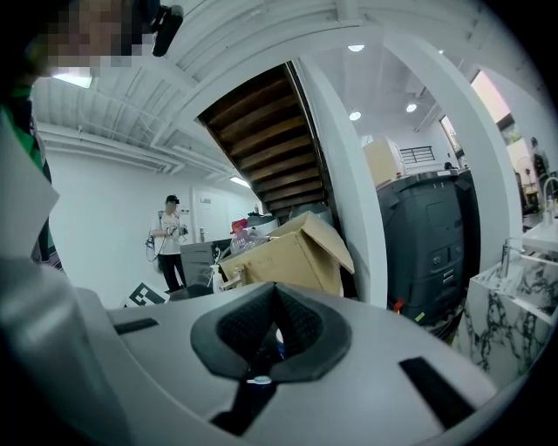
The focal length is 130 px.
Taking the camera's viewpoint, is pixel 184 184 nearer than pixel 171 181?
No

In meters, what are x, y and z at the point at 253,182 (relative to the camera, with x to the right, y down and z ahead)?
(-0.450, -0.679, 2.343)

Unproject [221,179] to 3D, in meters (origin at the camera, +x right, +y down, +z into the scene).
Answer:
(-1.436, -1.025, 3.106)

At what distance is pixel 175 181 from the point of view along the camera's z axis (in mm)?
2270

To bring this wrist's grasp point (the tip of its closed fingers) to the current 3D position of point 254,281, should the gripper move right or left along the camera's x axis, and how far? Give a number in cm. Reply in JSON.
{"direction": "left", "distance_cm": 11.0}

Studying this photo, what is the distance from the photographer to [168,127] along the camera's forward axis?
1209 mm

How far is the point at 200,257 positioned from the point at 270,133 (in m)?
1.67

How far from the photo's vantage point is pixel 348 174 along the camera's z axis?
0.74 metres

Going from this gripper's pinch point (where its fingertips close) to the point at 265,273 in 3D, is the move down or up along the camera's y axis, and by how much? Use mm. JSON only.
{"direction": "down", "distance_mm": 193}

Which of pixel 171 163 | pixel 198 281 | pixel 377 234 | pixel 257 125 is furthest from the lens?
pixel 171 163

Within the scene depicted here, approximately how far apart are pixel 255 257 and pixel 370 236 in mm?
579

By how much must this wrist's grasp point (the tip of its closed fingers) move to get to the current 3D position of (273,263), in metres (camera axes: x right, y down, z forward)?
(-0.012, 0.131, 0.429)

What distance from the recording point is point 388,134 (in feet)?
12.82

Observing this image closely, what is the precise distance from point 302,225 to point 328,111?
0.83 metres

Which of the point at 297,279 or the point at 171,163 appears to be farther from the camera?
the point at 171,163

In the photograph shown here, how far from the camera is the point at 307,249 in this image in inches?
18.37

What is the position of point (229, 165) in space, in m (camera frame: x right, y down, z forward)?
(-1.062, -1.185, 2.702)

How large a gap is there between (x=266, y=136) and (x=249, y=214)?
109.6cm

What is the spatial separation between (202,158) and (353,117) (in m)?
5.83

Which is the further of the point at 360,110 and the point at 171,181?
the point at 360,110

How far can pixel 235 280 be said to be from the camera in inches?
21.75

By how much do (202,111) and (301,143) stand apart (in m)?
1.33

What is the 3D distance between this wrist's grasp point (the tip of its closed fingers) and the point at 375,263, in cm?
70.9

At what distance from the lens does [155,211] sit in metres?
1.88

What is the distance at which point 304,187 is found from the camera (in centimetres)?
231.9

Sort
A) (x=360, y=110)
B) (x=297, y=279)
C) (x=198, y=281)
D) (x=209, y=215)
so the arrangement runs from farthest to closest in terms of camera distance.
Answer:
(x=360, y=110), (x=209, y=215), (x=198, y=281), (x=297, y=279)

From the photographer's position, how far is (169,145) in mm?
1676
